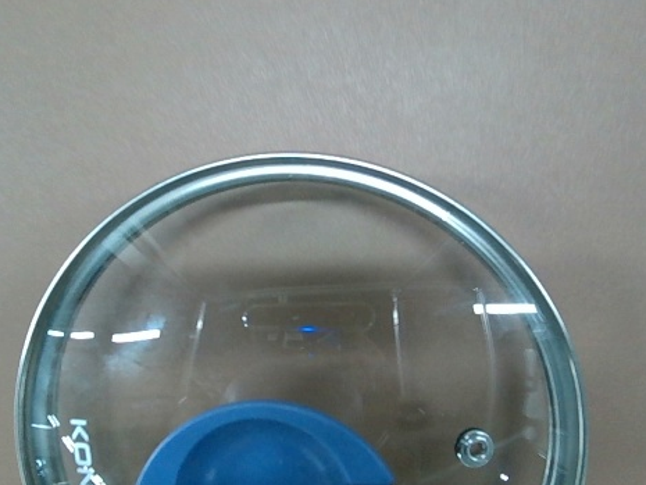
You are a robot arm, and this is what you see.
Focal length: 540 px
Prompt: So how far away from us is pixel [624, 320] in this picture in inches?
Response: 7.5

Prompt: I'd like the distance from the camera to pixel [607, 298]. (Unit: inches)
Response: 7.5

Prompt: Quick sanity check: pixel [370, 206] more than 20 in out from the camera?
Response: no

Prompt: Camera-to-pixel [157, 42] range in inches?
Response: 7.4

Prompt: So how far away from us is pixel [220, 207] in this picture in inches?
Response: 6.7

